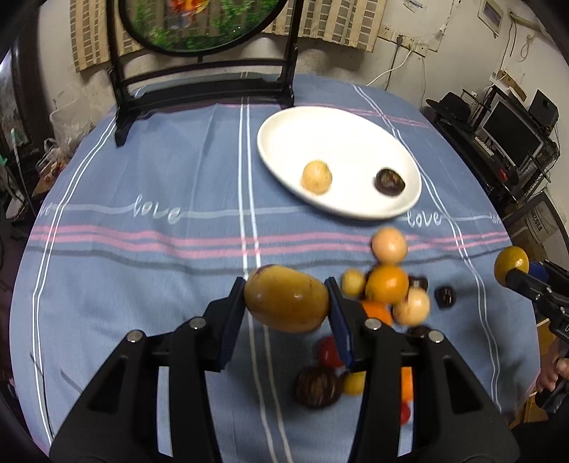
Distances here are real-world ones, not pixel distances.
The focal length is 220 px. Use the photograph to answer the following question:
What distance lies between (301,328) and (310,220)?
167mm

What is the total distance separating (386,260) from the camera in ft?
0.734

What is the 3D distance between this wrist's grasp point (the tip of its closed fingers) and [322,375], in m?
0.093

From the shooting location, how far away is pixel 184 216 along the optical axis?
0.775ft

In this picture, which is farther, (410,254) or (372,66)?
(372,66)

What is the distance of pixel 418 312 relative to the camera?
0.174 meters

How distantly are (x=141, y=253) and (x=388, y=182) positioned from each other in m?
0.320

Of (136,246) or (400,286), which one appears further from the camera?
(136,246)

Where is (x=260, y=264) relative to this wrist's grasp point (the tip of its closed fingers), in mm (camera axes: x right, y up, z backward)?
(-24, -4, -88)

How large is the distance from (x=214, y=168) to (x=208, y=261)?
5.34 inches

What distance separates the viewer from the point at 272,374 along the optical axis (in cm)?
16.0

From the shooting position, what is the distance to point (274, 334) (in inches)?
7.20

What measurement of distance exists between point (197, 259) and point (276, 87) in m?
0.360

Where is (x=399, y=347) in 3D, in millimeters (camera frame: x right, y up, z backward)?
(42, -44, -62)

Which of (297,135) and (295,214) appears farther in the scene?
(297,135)

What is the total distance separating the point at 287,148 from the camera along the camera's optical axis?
0.316m

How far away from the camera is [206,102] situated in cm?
38.7

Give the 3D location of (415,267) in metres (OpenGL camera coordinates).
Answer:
(0.163, -0.051, -0.234)

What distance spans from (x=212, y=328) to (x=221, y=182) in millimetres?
222

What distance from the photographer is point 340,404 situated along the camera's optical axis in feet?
0.471

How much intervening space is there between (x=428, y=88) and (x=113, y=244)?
1548mm

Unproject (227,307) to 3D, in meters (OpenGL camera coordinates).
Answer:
(-0.025, -0.036, -0.091)

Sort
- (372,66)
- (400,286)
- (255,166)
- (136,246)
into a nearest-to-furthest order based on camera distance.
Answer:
(400,286) < (136,246) < (255,166) < (372,66)

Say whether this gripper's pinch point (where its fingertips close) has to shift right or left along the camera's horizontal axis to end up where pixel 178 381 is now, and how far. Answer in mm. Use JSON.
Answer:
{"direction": "left", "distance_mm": 31}

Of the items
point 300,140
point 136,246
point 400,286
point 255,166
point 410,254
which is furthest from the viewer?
point 300,140

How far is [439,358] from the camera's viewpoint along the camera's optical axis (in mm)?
50

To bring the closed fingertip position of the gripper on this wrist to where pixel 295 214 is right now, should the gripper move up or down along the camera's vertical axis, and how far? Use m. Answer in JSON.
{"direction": "up", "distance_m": 0.049}
